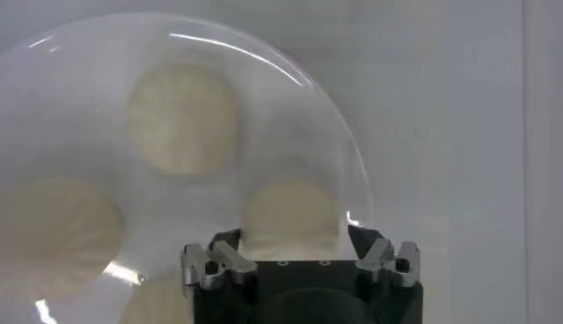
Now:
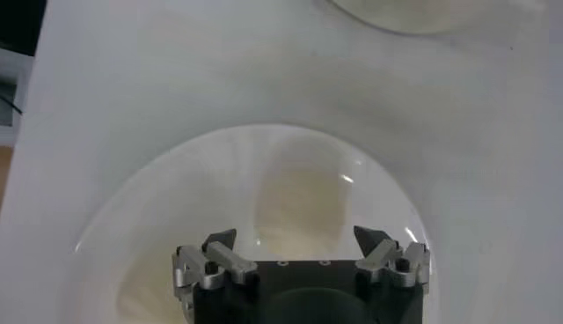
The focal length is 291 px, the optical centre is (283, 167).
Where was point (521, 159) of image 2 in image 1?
[443, 21]
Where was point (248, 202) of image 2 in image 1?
[124, 116]
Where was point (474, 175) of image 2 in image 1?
[393, 46]
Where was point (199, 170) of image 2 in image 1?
[47, 87]
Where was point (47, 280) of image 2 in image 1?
out of view
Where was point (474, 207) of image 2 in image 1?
[400, 82]
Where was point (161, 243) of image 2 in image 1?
[25, 182]
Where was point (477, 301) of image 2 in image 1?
[423, 183]
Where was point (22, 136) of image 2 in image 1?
out of view
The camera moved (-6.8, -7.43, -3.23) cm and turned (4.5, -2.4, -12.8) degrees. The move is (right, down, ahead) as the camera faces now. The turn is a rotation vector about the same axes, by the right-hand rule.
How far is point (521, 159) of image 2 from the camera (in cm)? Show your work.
Match in image 1: (443, 21)
Lens distortion: small
Without the rotation = (443, 21) rotated by (-4.5, 2.4, 12.8) degrees = (480, 85)
Shift in y = 85 − 159 = -74 px
Pixels from centre = 85 − 167 = -82 px
Depth = (focal length × move down − pixels from centre × move ahead) ÷ shift = (291 × (-7.43) − (-82) × (-3.23)) ÷ (-74) = (-2162.13 − 264.86) ÷ (-74) = -2426.99 ÷ (-74) = 32.8 cm
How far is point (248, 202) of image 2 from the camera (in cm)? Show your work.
Match in image 1: (124, 116)
Lens distortion: small
Without the rotation = (124, 116) rotated by (-4.5, 2.4, 12.8) degrees = (154, 109)
Shift in x = 154 − 248 = -94 px
Pixels from centre = 154 − 283 = -129 px
Depth = (focal length × move right − pixels from centre × move ahead) ÷ shift = (291 × (-6.8) − (-129) × (-3.23)) ÷ (-94) = (-1978.8 − 416.67) ÷ (-94) = -2395.47 ÷ (-94) = 25.5 cm
